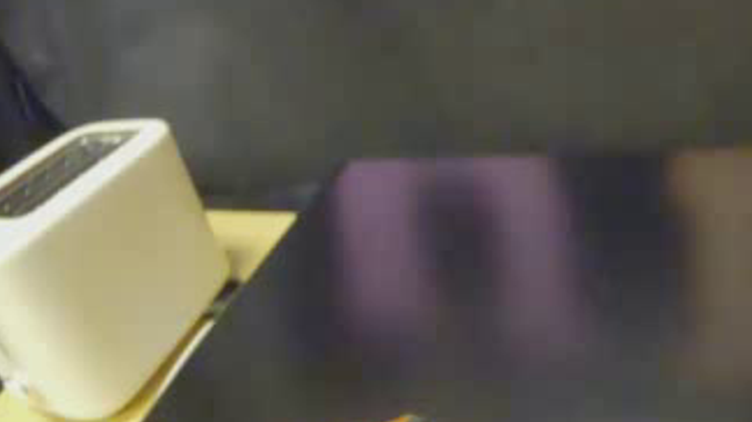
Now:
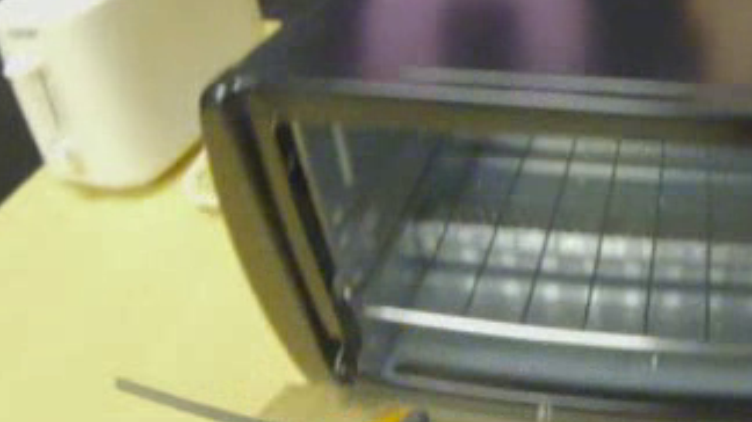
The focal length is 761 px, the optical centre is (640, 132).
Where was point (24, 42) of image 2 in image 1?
out of view
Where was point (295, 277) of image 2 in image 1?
out of view
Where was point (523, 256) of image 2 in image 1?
out of view
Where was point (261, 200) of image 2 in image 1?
out of view
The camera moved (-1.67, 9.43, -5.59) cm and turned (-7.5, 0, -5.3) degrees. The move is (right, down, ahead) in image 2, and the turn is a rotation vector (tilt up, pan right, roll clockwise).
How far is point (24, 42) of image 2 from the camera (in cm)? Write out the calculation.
In image 1: out of view, so can't triangulate
Depth ≈ 37.9 cm
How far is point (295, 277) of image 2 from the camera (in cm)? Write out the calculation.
In image 1: out of view, so can't triangulate
Depth ≈ 27.1 cm
